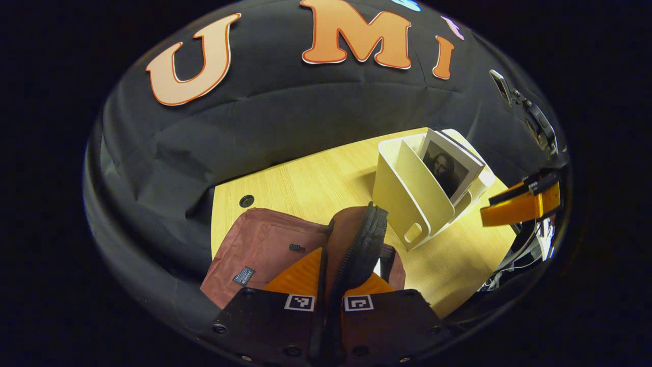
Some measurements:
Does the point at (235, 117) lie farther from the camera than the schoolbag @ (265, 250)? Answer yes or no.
Yes
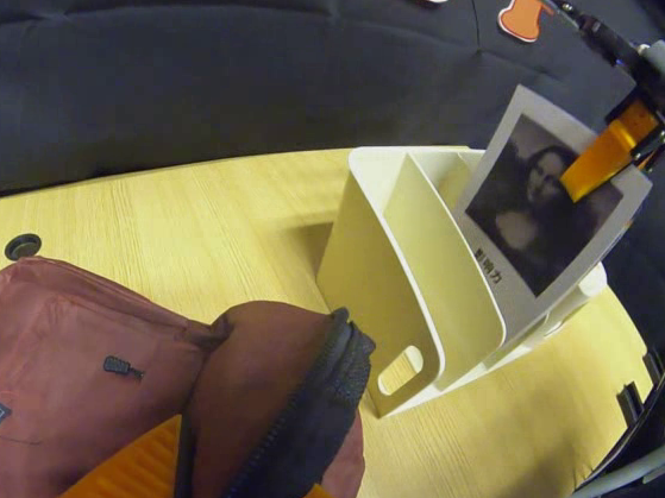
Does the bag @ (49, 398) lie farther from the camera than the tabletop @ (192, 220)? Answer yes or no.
No
